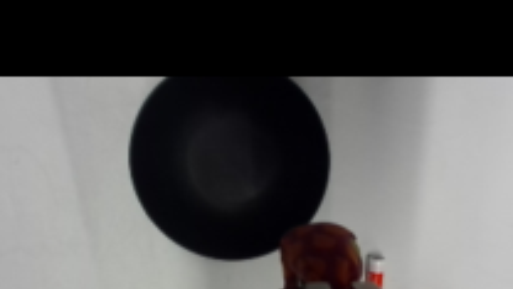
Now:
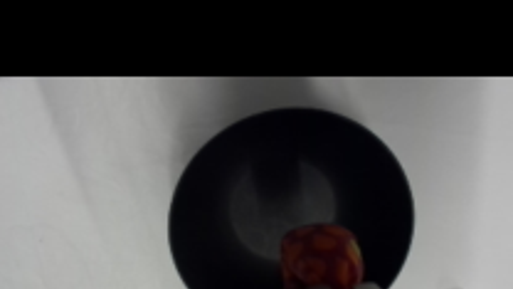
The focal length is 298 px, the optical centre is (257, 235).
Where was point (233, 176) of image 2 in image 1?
[192, 127]
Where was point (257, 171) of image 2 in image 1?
[213, 126]
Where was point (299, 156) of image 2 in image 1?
[248, 117]
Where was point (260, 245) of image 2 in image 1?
[211, 192]
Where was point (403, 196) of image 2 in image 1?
[321, 146]
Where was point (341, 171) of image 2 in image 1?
[281, 132]
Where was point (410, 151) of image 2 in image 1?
[338, 125]
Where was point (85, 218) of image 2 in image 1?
[59, 151]
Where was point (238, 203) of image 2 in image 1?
[195, 152]
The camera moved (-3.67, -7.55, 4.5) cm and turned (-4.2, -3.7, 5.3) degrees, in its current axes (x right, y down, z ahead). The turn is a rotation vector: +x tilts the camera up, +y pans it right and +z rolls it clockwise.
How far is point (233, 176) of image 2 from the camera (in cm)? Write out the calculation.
Same point in image 1: (192, 127)
Lens distortion: small
With the camera's turn undone = (192, 127) rotated by (4.2, 3.7, -5.3) degrees = (199, 109)
Shift in y = 109 − 176 = -67 px
Pixels from centre = 109 − 235 = -126 px
Depth = (focal length × move down − pixels from centre × move ahead) / shift = (298 × (-7.55) − (-126) × 4.5) / (-67) = (-2249.9 − (-567)) / (-67) = -1682.9 / (-67) = 25.1 cm
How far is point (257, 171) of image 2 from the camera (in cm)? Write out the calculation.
Same point in image 1: (213, 126)
Lens distortion: small
With the camera's turn undone = (213, 126) rotated by (4.2, 3.7, -5.3) degrees = (220, 105)
Shift in y = 105 − 171 = -66 px
Pixels from centre = 105 − 235 = -130 px
Depth = (focal length × move down − pixels from centre × move ahead) / shift = (298 × (-7.55) − (-130) × 4.5) / (-66) = (-2249.9 − (-585)) / (-66) = -1664.9 / (-66) = 25.2 cm
